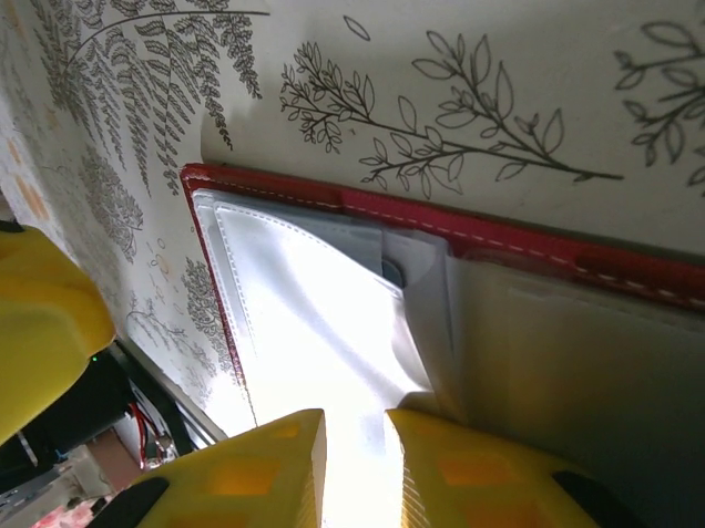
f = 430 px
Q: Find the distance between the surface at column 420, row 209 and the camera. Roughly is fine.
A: Close to 70 millimeters.
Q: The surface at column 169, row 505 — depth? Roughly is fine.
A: Around 57 millimeters.
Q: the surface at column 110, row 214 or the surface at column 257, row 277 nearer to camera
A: The surface at column 257, row 277 is closest.
